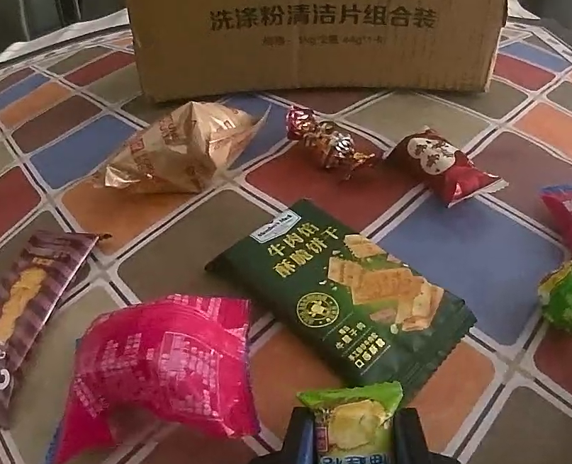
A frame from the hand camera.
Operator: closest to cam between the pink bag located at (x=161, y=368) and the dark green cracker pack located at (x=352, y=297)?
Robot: pink bag
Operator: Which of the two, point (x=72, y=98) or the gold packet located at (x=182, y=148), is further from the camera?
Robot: point (x=72, y=98)
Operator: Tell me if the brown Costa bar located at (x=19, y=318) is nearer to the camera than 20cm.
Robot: Yes.
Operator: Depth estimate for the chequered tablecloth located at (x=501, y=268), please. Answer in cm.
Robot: 16.0
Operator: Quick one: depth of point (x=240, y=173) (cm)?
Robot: 21.7
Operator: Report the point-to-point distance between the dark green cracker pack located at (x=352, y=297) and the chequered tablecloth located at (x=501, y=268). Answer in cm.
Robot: 6.7
